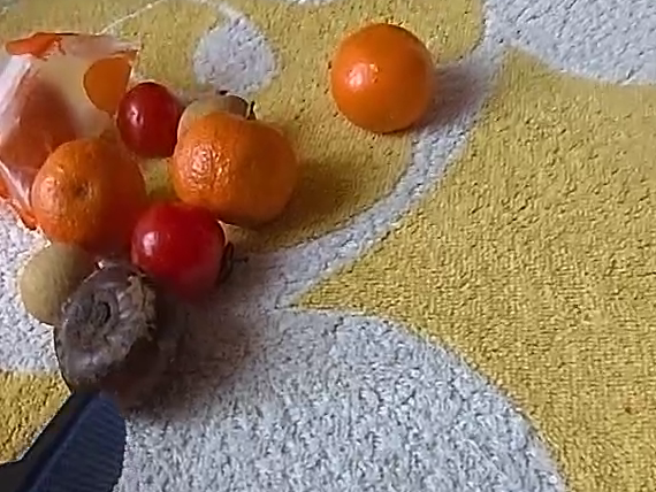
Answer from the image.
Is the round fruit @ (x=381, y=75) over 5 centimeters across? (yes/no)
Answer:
no
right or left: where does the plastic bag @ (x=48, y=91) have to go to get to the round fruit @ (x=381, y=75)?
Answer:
right
